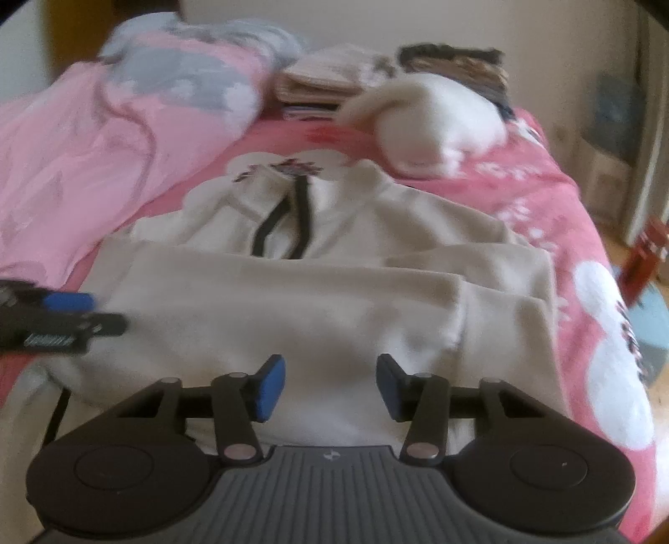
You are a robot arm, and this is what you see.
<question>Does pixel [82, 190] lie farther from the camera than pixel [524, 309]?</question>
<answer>Yes</answer>
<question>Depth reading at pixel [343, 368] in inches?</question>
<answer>7.0 inches</answer>
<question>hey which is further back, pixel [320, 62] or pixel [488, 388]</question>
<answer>Pixel [320, 62]</answer>
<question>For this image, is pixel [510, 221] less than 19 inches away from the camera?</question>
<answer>Yes</answer>
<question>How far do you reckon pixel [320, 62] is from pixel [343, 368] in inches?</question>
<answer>27.2 inches</answer>
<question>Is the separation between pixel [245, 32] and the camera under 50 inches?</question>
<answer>Yes</answer>
